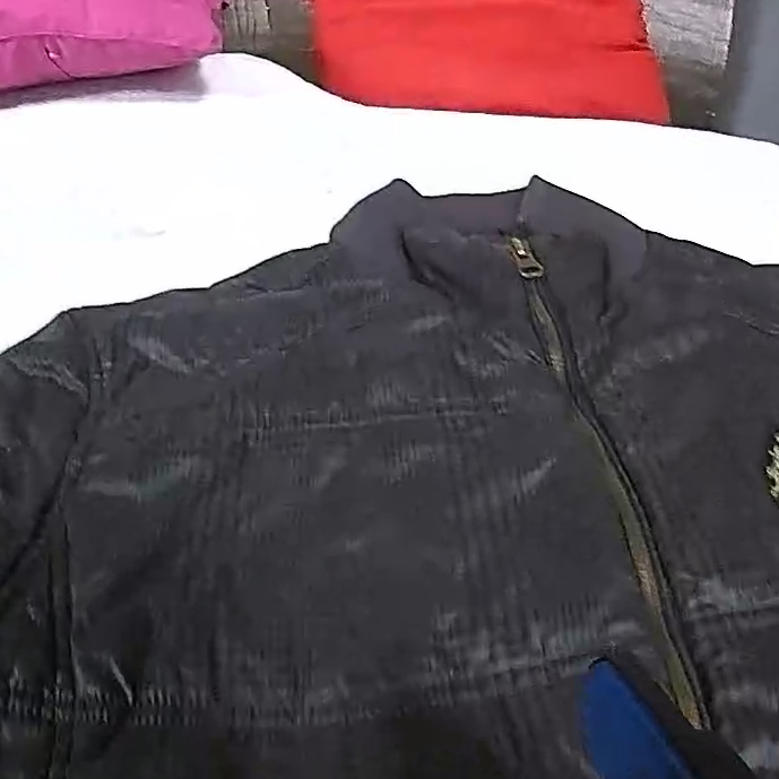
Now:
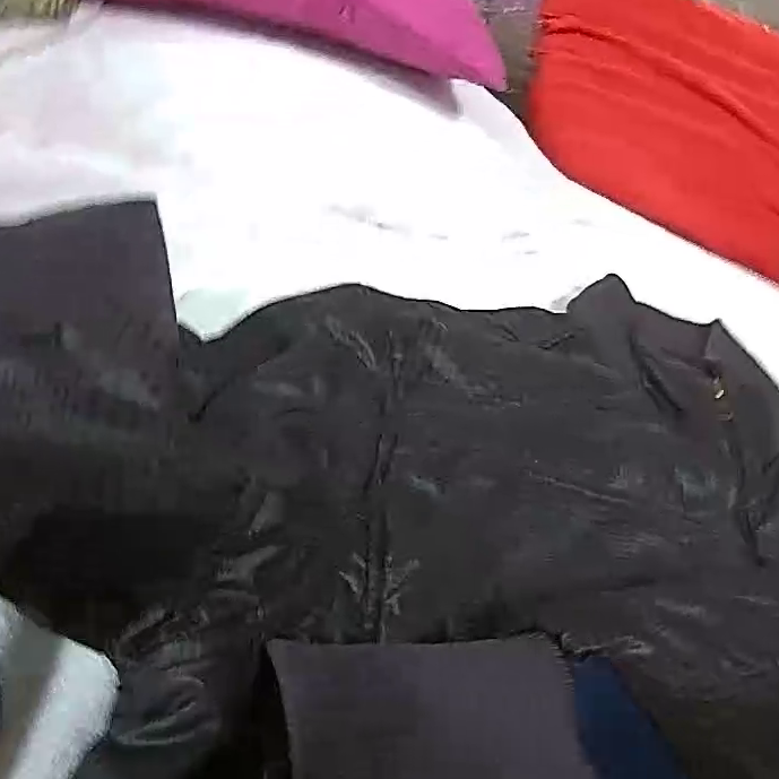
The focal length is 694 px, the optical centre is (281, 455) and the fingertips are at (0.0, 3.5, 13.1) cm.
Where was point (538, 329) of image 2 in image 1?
[289, 271]
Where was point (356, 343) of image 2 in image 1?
[53, 370]
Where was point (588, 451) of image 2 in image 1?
[336, 379]
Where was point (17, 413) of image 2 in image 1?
out of view
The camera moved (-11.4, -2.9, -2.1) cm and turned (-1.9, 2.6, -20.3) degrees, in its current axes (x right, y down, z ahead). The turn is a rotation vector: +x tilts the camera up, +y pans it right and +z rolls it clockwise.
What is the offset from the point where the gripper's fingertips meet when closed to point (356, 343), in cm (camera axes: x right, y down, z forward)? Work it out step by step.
Same point in image 1: (53, 370)
Lens distortion: small
With the camera's turn undone = (53, 370) rotated by (1.9, -2.6, 20.3) degrees = (66, 264)
Disparity in x = 66 - 356 = -290 px
Pixels from centre = 66 - 281 = -215 px
Depth = (focal length * move right - pixels from centre * move ahead) / disparity = (694 * (-11.4) - (-215) * (-2.1)) / (-290) = (-7911.6 - 451.5) / (-290) = -8363.1 / (-290) = 28.8 cm
Right of the camera = (x - centre x) * depth / focal length = (356 - 281) * 28.8 / 694 = 3.1 cm
Down from the camera = (y - centre y) * depth / focal length = (343 - 455) * 28.8 / 694 = -4.6 cm
From the fingertips = (right, down, depth) - fingertips = (3.1, -4.6, 28.8) - (0.0, 3.5, 13.1) = (3.1, -8.1, 15.7) cm
If I closed now, would that point be between the fingertips? no
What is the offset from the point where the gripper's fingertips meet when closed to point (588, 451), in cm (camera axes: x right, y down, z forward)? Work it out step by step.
Same point in image 1: (336, 379)
Lens distortion: too large to triangulate
Depth by eye: about 28.0 cm
Right of the camera: about 13.3 cm
Down from the camera: about -0.2 cm
From the fingertips = (right, down, depth) - fingertips = (13.3, -0.2, 28.0) - (0.0, 3.5, 13.1) = (13.3, -3.7, 14.9) cm
If I closed now, would that point be between the fingertips? no
